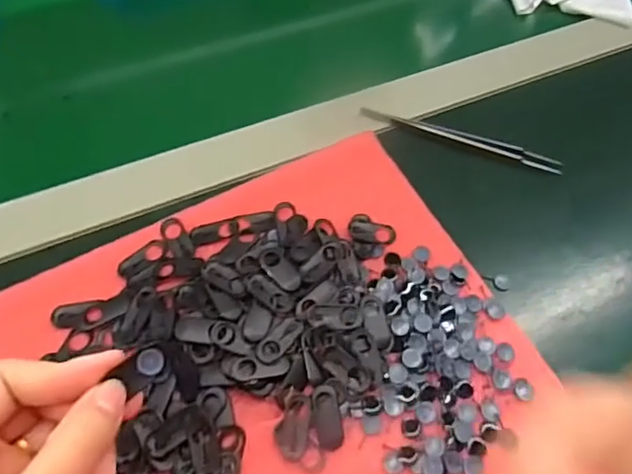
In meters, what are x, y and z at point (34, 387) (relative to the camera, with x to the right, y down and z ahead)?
(-0.108, 0.056, 0.239)

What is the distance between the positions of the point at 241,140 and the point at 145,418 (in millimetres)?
197

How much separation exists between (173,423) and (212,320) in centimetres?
5.5

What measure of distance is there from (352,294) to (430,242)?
65mm

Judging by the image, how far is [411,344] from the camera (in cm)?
34.2

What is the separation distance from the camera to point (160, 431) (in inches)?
12.51

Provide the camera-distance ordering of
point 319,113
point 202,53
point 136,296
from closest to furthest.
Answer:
point 136,296
point 319,113
point 202,53

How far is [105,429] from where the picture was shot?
0.232 m

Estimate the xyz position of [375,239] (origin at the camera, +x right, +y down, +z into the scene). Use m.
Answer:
(0.040, 0.000, 0.374)

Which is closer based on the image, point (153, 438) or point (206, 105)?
point (153, 438)

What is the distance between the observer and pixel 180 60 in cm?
90.9

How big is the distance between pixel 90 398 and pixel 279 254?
0.148 meters

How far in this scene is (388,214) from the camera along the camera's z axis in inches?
15.03

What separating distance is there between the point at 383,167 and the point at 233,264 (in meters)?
0.126

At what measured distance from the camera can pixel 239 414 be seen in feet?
1.067

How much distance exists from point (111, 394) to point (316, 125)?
0.826 ft

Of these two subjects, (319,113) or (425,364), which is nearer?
(425,364)

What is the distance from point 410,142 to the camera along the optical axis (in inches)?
16.82

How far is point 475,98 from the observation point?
43.6 cm

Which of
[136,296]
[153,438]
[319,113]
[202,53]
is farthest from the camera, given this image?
[202,53]

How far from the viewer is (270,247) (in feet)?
1.187

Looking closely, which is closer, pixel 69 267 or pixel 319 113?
pixel 69 267

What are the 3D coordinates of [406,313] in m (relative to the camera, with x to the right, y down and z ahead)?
(0.055, 0.044, 0.351)
